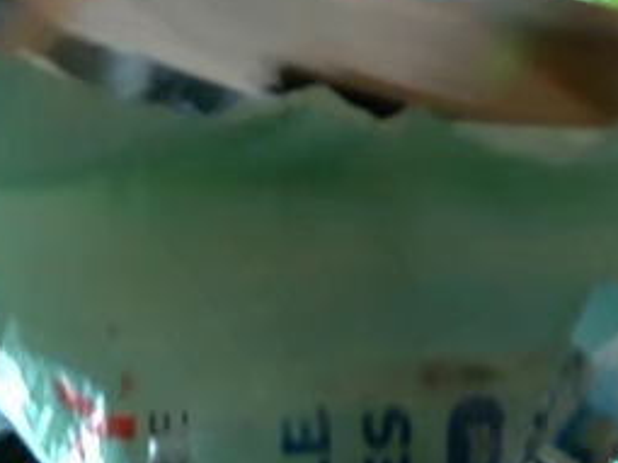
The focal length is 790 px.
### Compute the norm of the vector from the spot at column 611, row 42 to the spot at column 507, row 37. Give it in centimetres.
4.8 centimetres.

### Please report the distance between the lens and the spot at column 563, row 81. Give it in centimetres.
31.1 centimetres.

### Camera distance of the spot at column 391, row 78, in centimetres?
41.0 centimetres.

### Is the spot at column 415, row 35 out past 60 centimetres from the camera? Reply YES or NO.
NO.

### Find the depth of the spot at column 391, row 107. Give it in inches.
17.6 inches.

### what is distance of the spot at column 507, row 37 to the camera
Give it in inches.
12.1 inches.

